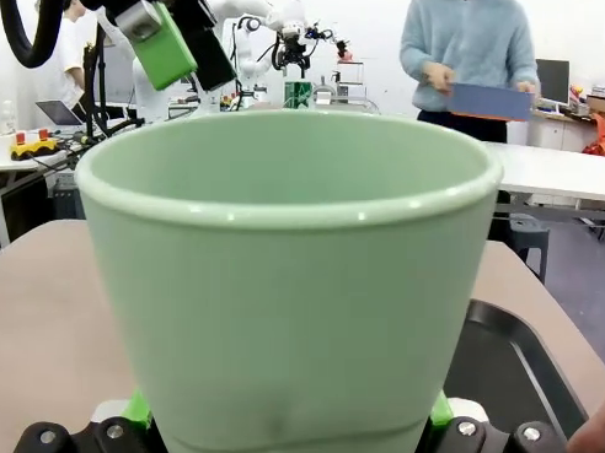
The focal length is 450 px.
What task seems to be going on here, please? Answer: Picking up or moving a container
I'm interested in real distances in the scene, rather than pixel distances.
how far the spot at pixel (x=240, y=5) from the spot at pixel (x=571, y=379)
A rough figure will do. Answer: 1986 millimetres.
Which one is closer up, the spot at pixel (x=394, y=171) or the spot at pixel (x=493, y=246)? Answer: The spot at pixel (x=394, y=171).
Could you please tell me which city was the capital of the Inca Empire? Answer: The capital of the Inca Empire was Cusco, in present-day Peru.
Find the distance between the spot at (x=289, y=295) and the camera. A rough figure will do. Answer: 58 millimetres.
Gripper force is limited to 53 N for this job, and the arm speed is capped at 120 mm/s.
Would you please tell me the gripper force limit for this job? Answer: 53 N
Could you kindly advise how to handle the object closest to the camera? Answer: Grip it gently but evenly on both sides and keep it upright so it doesn't slip or tip.
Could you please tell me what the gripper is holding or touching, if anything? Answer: A pale green cup
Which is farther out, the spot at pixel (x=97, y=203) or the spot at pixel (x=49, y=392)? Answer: The spot at pixel (x=49, y=392).
